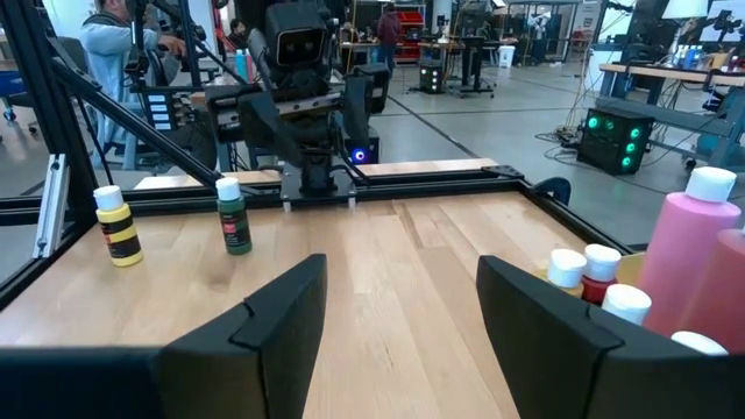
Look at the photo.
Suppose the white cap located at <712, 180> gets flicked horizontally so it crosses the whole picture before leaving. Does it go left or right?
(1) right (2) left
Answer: 2
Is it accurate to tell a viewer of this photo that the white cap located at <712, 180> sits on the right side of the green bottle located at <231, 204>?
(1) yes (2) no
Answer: 1
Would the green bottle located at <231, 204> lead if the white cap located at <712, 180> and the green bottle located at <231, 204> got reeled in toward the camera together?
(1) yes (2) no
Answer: 2
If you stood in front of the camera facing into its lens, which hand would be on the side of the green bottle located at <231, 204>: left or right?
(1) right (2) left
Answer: 1
